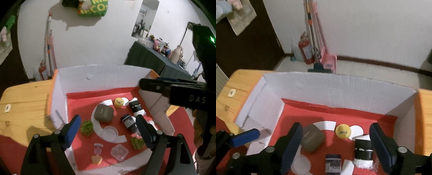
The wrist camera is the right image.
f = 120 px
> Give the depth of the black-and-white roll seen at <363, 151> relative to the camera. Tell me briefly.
17.4 centimetres from the camera.
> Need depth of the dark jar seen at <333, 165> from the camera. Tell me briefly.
Roughly 17.0 centimetres.
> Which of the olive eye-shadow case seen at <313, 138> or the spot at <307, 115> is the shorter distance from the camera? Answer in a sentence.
That would be the olive eye-shadow case seen at <313, 138>.
